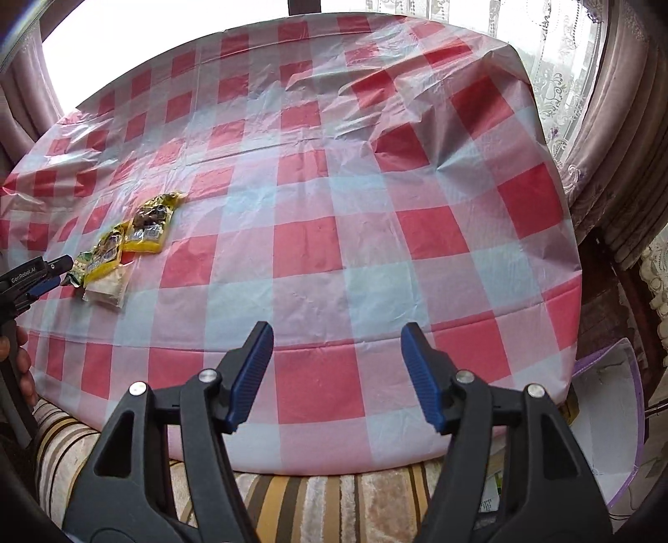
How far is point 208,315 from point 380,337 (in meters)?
0.133

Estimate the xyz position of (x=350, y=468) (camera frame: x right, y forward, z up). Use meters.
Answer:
(0.008, 0.121, -0.131)

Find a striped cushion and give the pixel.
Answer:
(316, 498)

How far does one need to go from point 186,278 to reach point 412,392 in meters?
0.203

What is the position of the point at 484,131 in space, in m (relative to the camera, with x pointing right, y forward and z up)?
(0.145, 0.203, 0.127)

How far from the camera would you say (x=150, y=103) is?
1.100 ft

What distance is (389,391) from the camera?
0.489 feet

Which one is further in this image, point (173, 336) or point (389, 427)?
point (173, 336)

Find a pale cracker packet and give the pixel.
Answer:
[106, 288]

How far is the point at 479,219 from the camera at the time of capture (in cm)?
21.8

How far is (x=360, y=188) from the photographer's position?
24.9 centimetres

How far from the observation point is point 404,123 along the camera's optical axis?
25.4 centimetres

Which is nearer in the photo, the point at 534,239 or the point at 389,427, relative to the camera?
the point at 389,427

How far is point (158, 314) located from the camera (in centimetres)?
18.0

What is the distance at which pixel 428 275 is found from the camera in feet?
0.635

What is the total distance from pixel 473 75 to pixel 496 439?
1.084 feet

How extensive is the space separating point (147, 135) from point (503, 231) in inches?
22.27

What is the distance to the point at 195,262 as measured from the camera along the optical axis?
209 mm

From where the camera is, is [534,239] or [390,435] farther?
[534,239]
